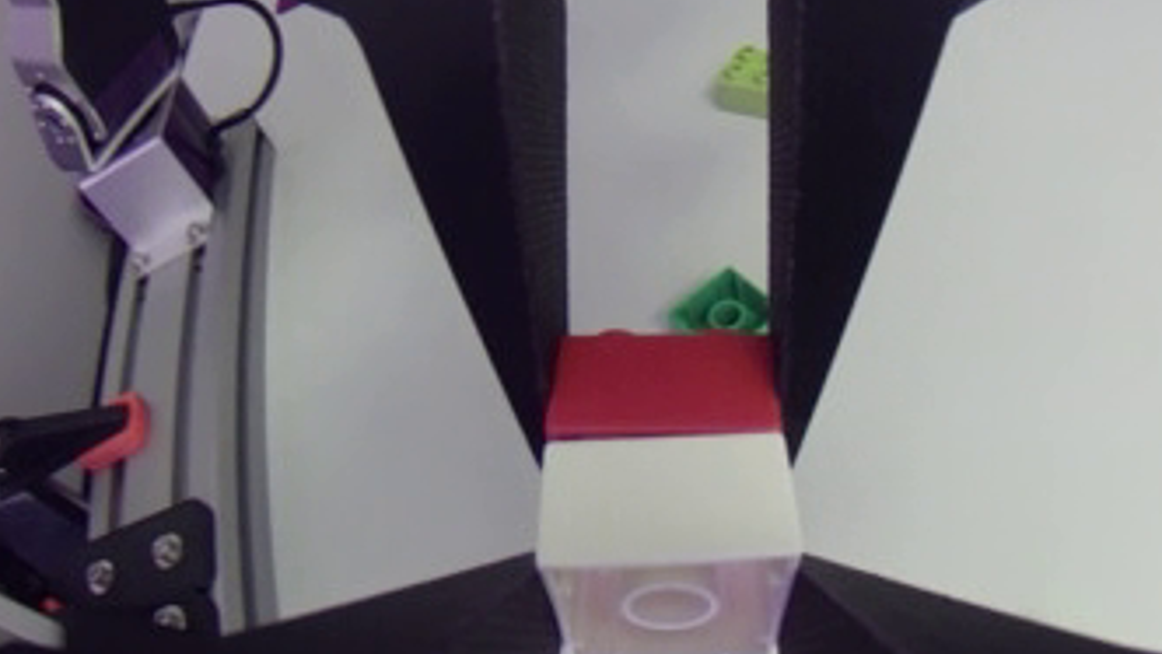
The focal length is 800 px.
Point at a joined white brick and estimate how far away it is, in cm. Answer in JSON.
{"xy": [666, 547], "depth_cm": 10.2}
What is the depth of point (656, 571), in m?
0.101
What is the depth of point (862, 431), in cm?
27.9
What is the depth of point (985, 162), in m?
0.340
